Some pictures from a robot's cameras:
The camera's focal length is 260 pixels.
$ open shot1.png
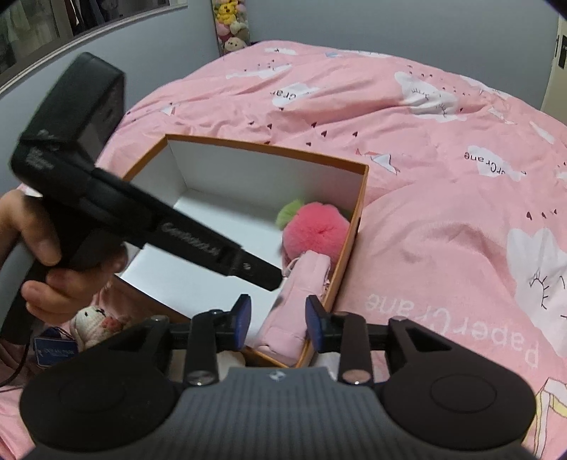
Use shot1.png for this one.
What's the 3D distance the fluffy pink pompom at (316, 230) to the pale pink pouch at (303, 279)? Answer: 3.0 in.
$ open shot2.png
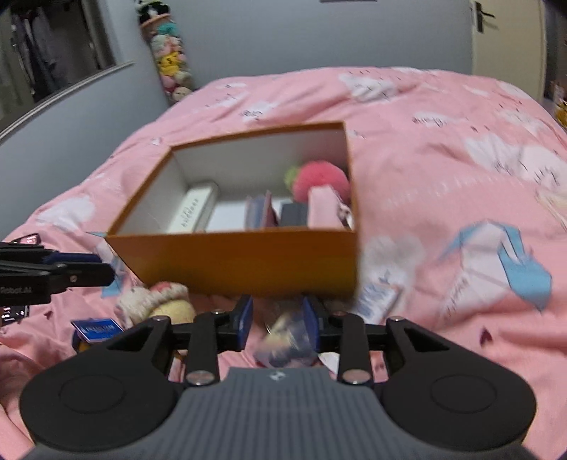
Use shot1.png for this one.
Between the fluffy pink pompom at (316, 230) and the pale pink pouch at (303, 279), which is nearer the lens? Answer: The pale pink pouch.
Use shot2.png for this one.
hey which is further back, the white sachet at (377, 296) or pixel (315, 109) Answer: Pixel (315, 109).
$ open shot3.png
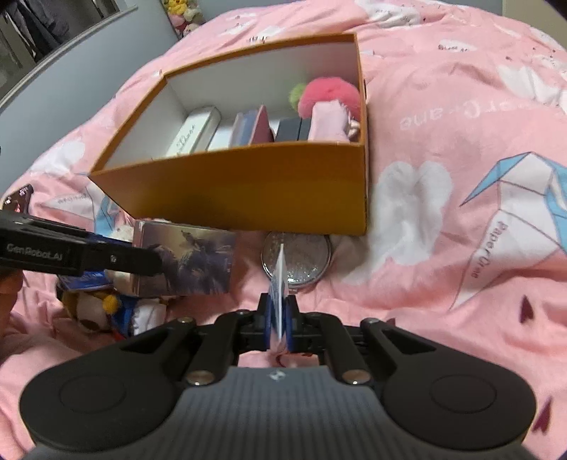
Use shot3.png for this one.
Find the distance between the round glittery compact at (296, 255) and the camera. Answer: 10.6 in.
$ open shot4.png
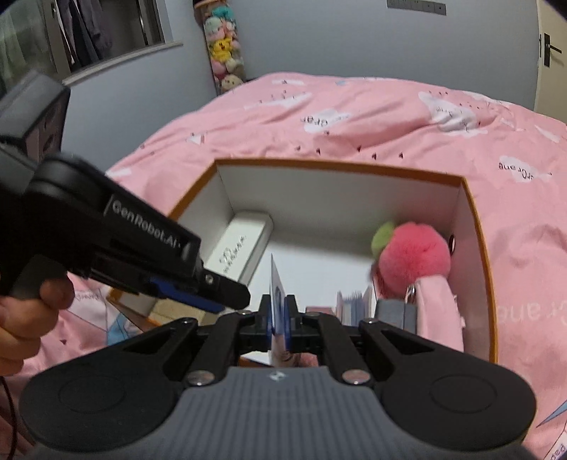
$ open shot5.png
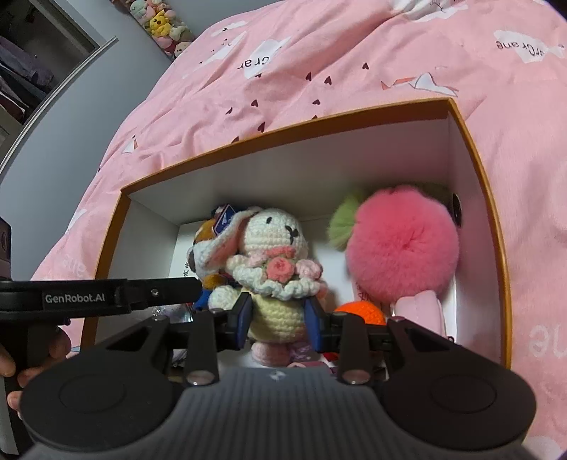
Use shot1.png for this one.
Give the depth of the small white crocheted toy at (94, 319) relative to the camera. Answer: 9.7 in.
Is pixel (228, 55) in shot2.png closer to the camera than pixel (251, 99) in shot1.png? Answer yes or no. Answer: No.
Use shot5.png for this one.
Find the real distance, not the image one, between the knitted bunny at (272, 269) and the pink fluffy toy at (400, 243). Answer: 3.1 in.
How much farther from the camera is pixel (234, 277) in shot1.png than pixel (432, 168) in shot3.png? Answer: 6.0 in.
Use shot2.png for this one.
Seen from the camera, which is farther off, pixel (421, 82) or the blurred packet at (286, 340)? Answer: Pixel (421, 82).
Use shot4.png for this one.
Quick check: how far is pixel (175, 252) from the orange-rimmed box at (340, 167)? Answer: 8.4 in.
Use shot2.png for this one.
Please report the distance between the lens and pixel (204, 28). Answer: 64.5 in.
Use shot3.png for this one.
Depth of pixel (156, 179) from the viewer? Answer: 9.1 in.
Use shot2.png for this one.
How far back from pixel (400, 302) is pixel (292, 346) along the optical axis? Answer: 1.5 in.
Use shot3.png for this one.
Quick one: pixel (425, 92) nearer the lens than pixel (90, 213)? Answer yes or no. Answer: Yes.
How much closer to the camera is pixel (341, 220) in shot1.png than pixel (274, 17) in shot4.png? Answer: 48.3 in.
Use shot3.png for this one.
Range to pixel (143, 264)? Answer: 6.5 in.
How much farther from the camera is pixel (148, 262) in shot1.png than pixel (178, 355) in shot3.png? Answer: 11.5 in.
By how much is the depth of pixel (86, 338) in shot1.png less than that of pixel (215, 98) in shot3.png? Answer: 5.9 in.
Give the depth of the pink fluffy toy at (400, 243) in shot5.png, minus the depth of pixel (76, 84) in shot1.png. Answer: 2.4 in.
